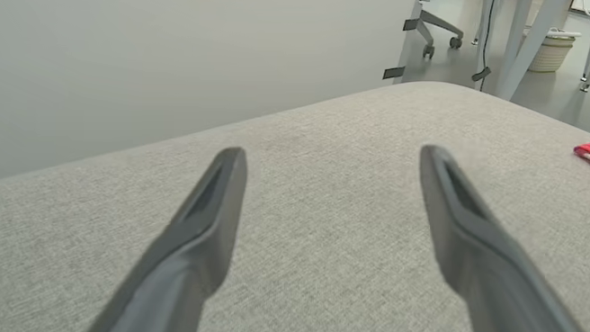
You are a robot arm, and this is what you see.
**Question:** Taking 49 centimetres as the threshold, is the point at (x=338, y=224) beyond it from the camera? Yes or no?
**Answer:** No

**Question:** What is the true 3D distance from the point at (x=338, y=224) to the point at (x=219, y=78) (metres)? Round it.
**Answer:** 0.38 metres

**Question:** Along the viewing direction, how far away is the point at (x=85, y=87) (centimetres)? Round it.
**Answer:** 47 centimetres

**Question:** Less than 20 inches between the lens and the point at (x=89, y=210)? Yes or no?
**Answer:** Yes

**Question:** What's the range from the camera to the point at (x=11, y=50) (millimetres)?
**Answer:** 410 millimetres

